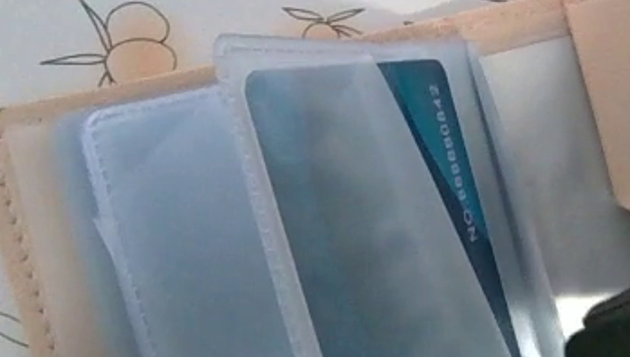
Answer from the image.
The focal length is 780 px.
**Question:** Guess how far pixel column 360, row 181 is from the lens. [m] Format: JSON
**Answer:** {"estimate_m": 0.105}

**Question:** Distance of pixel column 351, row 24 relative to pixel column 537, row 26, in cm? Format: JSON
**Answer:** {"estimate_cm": 3.5}

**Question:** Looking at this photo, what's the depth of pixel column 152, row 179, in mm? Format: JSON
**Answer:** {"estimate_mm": 133}

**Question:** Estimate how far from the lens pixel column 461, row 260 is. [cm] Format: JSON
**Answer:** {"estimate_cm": 12.0}

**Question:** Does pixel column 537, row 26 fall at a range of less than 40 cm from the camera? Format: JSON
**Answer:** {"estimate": true}

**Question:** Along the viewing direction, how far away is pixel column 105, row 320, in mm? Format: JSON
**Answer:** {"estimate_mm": 133}

